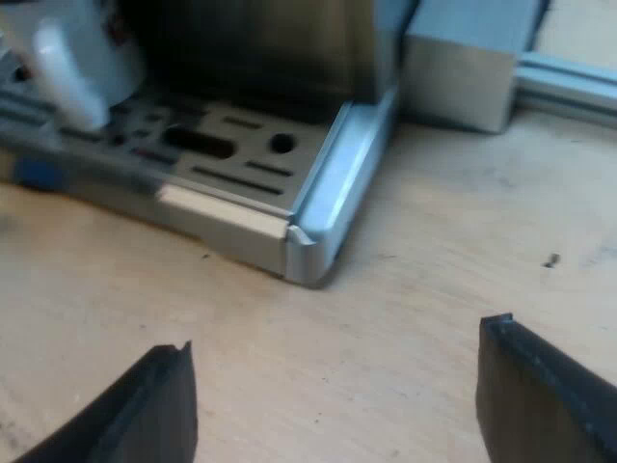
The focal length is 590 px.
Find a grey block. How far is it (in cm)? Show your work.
Pixel: (464, 45)
Opposite edges: (404, 48), (515, 66)
Size in the image = √((515 - 404)² + (66 - 48)²) = 112 px
Physical size ≈ 7.8 cm
Distance from the camera = focal length × physical size / size in the image = 590 × 7.8 / 112 = 41.1 cm
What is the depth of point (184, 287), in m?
0.41
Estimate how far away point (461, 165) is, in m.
0.45
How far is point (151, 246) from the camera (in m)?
0.43
